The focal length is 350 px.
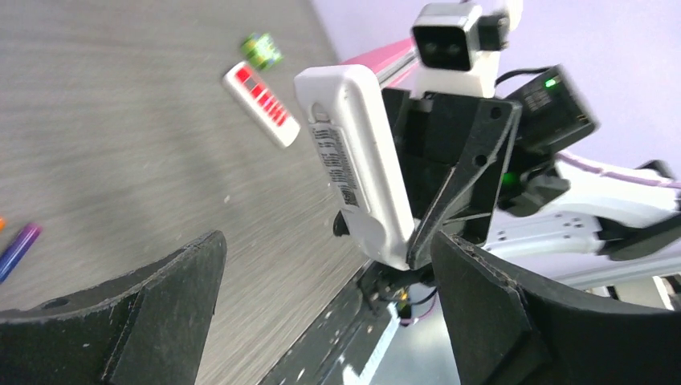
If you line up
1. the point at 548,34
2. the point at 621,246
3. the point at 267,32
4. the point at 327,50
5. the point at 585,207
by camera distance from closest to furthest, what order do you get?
the point at 585,207 < the point at 621,246 < the point at 267,32 < the point at 548,34 < the point at 327,50

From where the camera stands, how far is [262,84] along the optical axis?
0.521m

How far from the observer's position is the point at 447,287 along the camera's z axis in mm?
127

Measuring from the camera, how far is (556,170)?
363mm

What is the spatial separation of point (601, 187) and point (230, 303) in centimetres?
42.5

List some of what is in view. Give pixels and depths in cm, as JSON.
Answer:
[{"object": "batteries", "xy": [16, 245], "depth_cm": 23.9}]

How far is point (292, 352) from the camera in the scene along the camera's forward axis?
407 mm

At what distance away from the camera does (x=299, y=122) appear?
1.971 feet

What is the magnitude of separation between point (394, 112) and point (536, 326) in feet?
0.670

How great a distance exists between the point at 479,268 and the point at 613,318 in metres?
0.047

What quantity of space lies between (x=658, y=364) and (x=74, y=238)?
343mm

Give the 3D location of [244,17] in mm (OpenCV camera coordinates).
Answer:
(-162, -298, 582)

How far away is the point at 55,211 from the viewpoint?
0.271 m

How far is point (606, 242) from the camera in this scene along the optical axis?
0.471 metres

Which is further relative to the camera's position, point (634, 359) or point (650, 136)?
point (650, 136)

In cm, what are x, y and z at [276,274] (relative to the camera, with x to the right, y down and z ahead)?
(-8.0, 10.1, 43.2)

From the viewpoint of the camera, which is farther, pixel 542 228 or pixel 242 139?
pixel 542 228

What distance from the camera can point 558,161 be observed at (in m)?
0.372
